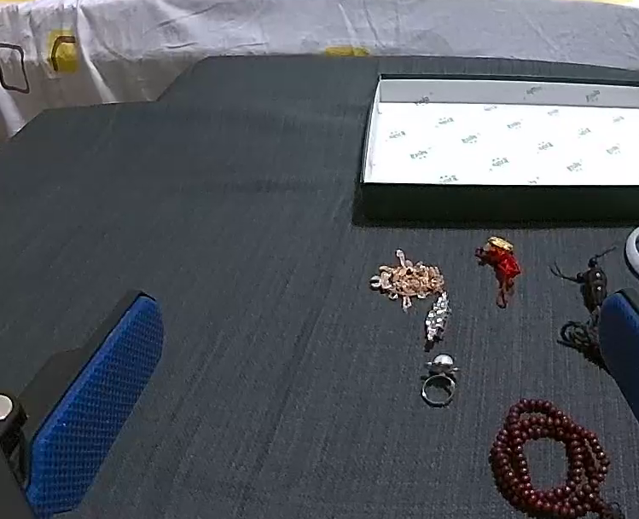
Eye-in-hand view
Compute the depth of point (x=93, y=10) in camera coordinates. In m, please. 0.808
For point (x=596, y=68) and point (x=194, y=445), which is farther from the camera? point (x=596, y=68)
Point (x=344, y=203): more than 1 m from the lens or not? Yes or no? No
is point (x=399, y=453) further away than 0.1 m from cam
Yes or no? Yes
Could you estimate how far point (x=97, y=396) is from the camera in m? 0.091
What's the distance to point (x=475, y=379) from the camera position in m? 0.300
